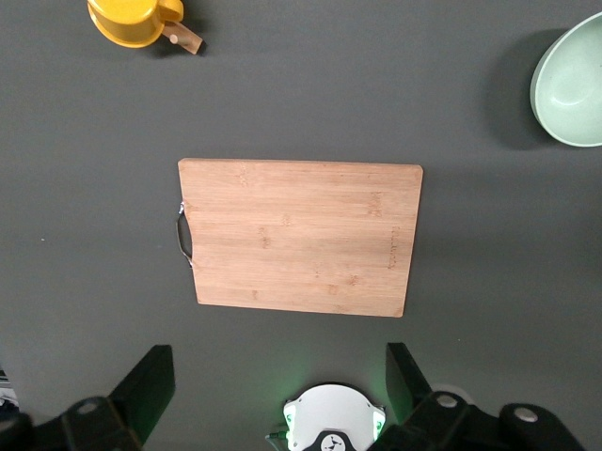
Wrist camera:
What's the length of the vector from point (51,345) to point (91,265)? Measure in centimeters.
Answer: 21.8 cm
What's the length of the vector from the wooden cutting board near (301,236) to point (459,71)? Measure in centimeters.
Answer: 29.1 cm
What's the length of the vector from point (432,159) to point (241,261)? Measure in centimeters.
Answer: 31.0 cm
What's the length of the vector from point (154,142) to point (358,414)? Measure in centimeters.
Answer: 55.0 cm
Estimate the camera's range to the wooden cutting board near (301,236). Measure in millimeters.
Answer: 528 mm
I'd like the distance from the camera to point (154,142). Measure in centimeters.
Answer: 50.5 cm
